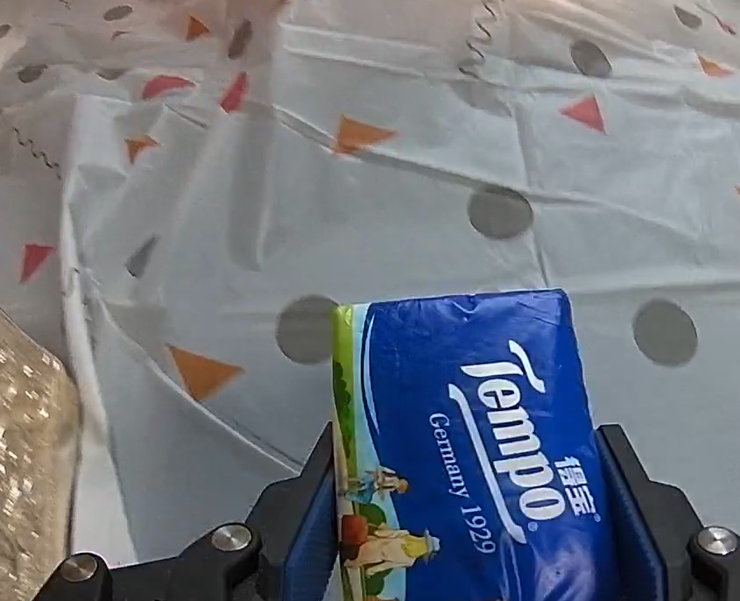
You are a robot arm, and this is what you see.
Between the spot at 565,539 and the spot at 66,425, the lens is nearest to the spot at 565,539.
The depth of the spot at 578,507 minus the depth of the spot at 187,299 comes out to -14.7 cm.
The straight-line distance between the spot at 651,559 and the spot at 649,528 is 0.7 cm.
